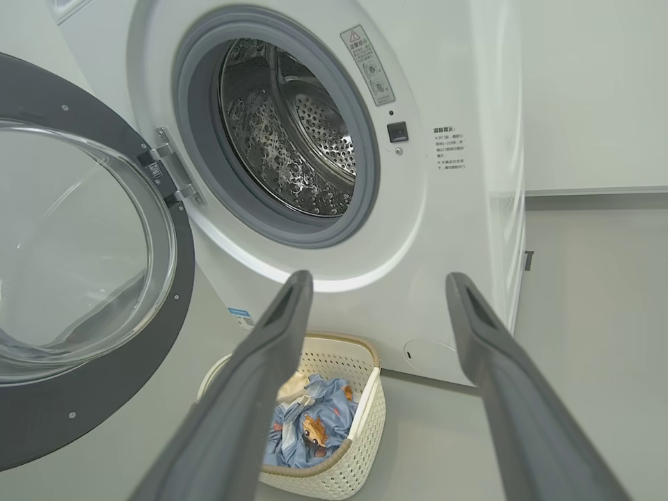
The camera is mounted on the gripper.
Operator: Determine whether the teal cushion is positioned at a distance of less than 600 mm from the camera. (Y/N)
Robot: I can't tell, because I don't see any teal cushion.
Operator: Using depth, how far is the machine at (x=436, y=229) from point (x=341, y=466)? No need to be exact. Answer in a sentence.
Robot: It comes to 314 mm.
Operator: What is the Euclidean distance between point (x=595, y=80) and point (x=314, y=57)? No need to be exact. Tell me briefly.
Robot: Roughly 698 mm in a straight line.
Operator: Tell me: point (x=392, y=120) or the basket, which is nearer the camera? Answer in a sentence.
Robot: Point (x=392, y=120) is closer to the camera.
Operator: If I'm looking through this camera, how far away is point (x=239, y=259)? No need to be exact. Answer in a sentence.
Robot: I'd estimate 618 mm.
